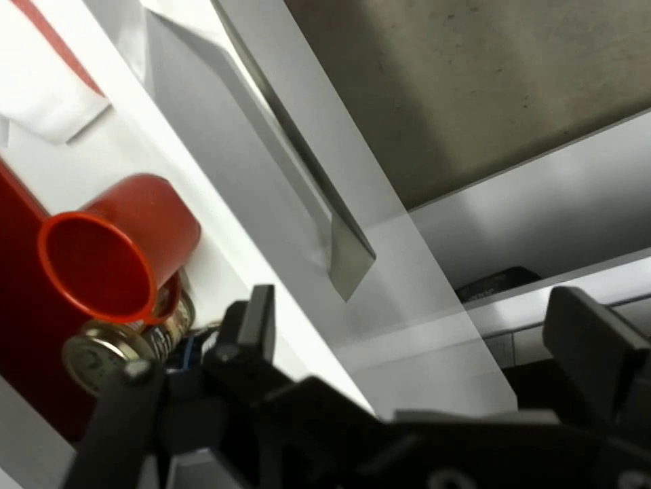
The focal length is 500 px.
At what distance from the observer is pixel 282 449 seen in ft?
0.307

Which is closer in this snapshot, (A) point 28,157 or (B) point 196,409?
(B) point 196,409

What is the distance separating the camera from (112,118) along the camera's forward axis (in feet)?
1.173

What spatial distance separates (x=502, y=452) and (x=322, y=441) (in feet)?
0.108

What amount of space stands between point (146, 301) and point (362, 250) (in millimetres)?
170

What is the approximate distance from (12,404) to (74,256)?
10.5 centimetres

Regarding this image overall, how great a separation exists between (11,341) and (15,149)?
0.168 metres

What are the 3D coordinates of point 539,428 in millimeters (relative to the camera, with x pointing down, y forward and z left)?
(35, 96, -41)

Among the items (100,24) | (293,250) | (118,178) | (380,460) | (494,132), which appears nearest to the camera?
(380,460)

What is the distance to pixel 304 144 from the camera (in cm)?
22.6

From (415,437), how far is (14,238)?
0.433 metres

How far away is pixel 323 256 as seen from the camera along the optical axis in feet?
0.875

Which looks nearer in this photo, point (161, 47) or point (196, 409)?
point (196, 409)

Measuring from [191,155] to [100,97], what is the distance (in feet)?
0.627

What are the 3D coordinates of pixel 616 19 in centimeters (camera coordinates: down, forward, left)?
(-39.2, 87.9, -50.7)

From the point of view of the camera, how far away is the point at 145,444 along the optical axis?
0.086 meters

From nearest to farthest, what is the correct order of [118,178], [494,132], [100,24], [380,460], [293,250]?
[380,460]
[100,24]
[293,250]
[118,178]
[494,132]

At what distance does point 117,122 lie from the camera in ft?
1.175

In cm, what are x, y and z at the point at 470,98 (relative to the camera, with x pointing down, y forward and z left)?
(-29.3, 100.8, -29.1)

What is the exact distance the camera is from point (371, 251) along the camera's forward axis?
25.2 cm

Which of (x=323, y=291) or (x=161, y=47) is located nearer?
(x=161, y=47)

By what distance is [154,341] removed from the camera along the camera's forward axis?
0.397 m

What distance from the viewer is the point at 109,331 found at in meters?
0.371
